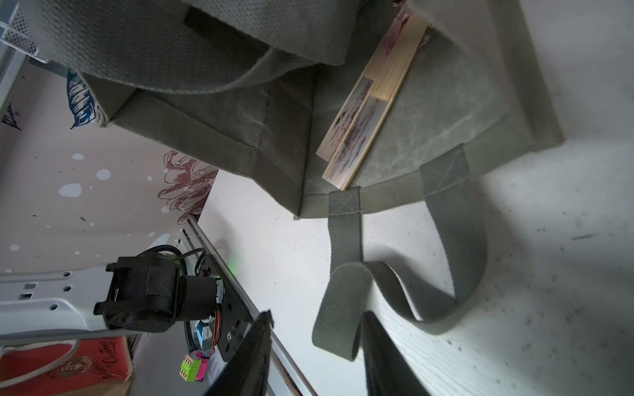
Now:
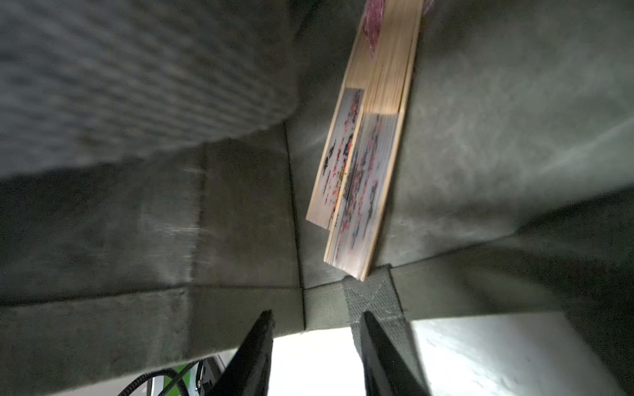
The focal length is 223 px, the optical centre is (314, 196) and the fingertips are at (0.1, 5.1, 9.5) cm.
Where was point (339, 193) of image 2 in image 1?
[342, 140]
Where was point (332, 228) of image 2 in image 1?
[332, 160]
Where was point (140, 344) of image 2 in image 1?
[234, 161]
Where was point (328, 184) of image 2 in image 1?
[336, 134]
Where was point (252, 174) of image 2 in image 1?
[289, 114]
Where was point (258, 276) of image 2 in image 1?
[284, 167]
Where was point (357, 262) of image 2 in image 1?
[342, 180]
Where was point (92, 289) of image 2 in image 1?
[218, 128]
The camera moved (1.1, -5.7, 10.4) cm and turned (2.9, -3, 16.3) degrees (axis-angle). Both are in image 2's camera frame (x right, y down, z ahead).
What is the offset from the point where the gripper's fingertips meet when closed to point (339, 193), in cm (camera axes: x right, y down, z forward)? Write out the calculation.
Same point in image 1: (342, 140)
Lens distortion: small, but non-square pixels can throw off triangulation
Estimated depth ≈ 17.5 cm
Right of the camera = (x − centre x) × depth ÷ focal length = (339 − 314) × 17.5 ÷ 223 = 2.0 cm
Down from the camera = (y − centre y) × depth ÷ focal length = (193 − 196) × 17.5 ÷ 223 = -0.2 cm
From the fingertips = (right, down, depth) − fingertips = (2.0, -0.2, 17.5) − (0.1, 5.1, 9.5) = (1.9, -5.3, 8.0) cm
Between the fingers? no
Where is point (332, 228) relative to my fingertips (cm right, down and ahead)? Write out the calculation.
Same point in image 1: (332, 160)
Lens distortion: small, but non-square pixels can throw off triangulation
Estimated depth ≈ 17.6 cm
Right of the camera = (x − centre x) × depth ÷ focal length = (332 − 314) × 17.6 ÷ 223 = 1.4 cm
Down from the camera = (y − centre y) × depth ÷ focal length = (228 − 196) × 17.6 ÷ 223 = 2.5 cm
From the fingertips = (right, down, depth) − fingertips = (1.4, 2.5, 17.6) − (0.1, 5.1, 9.5) = (1.3, -2.6, 8.1) cm
Between the fingers? no
